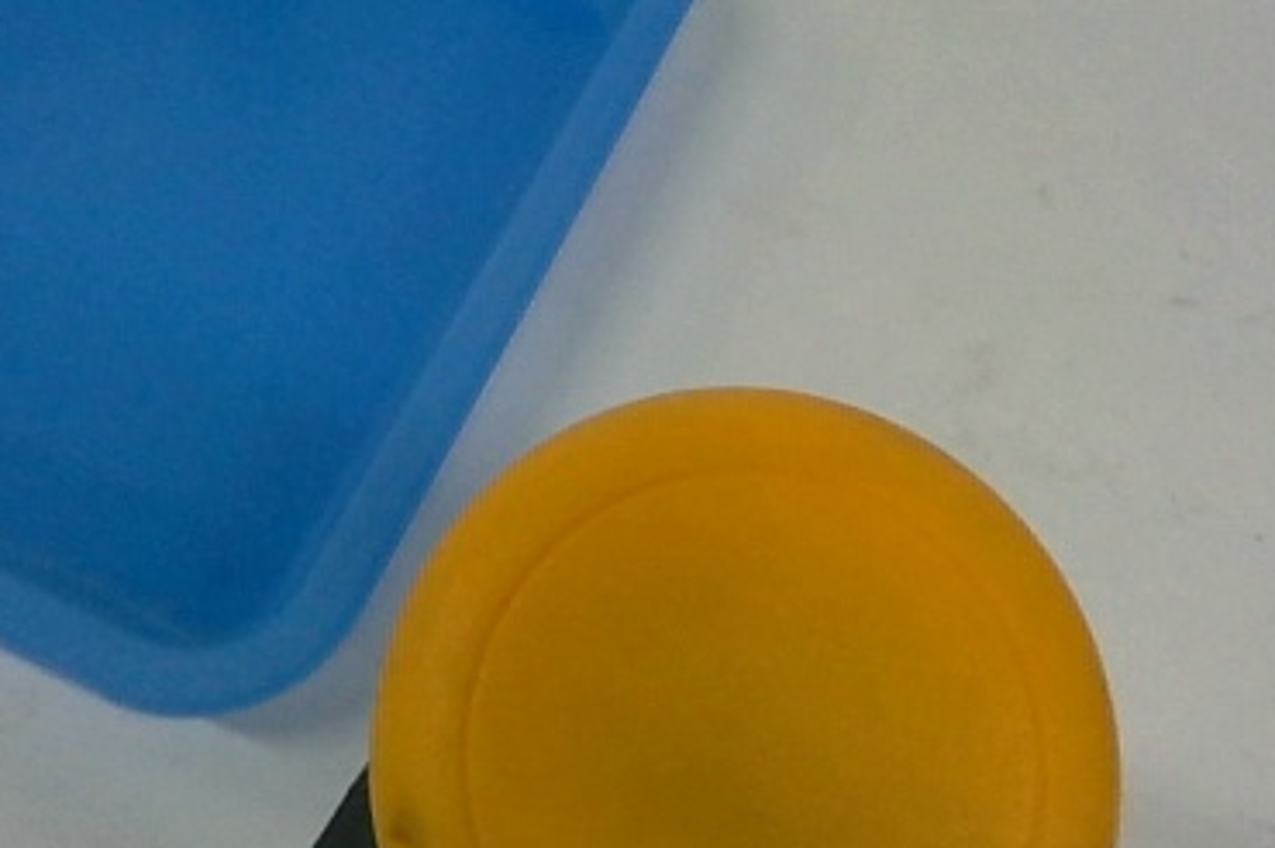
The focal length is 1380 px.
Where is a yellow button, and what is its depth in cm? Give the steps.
Pixel: (746, 735)
Endpoints: (373, 772), (1114, 772)
Apparent size = 1114 - 373 = 741 px
Physical size ≈ 3.8 cm
Depth = focal length × physical size / apparent size = 1380 × 3.8 / 741 = 7.1 cm
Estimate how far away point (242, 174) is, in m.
0.361
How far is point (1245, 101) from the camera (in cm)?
40.7
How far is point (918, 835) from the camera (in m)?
0.067
